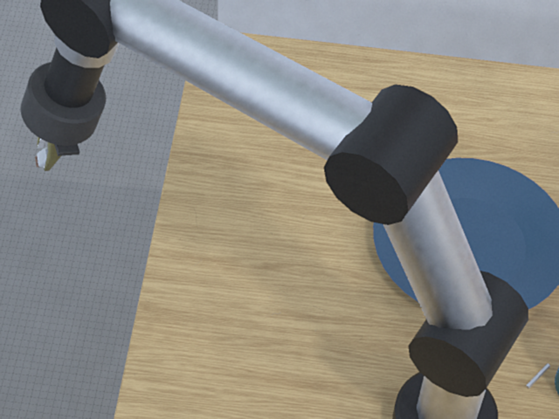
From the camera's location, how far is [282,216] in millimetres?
1628

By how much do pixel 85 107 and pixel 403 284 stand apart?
0.40 metres

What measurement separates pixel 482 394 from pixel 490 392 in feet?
0.29

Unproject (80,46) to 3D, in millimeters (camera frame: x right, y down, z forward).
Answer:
(-190, -155, 1349)

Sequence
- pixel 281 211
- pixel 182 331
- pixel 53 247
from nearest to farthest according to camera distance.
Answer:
pixel 182 331
pixel 281 211
pixel 53 247

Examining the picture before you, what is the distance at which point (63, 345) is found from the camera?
2.36m

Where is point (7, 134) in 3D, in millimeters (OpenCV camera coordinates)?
(-503, -138, 2615)

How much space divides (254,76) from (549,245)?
1.707 feet

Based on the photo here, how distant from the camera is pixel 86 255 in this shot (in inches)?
97.04

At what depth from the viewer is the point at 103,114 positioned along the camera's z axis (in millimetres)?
2652

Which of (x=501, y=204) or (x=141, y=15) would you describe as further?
(x=501, y=204)

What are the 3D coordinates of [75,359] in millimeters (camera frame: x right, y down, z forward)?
(-338, 248, 2343)

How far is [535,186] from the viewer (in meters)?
1.64

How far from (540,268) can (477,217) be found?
9.7 centimetres

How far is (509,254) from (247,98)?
1.613 ft

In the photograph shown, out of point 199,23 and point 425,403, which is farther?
point 425,403

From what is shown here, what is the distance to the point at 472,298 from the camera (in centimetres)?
126.5

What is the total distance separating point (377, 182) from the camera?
3.796 ft

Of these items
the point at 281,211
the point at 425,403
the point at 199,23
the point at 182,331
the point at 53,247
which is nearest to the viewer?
the point at 199,23

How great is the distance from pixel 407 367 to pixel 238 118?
1.277ft

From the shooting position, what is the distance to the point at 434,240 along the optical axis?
121.6 centimetres

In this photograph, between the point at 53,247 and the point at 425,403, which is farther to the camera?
the point at 53,247

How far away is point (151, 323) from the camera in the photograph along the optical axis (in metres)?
1.54
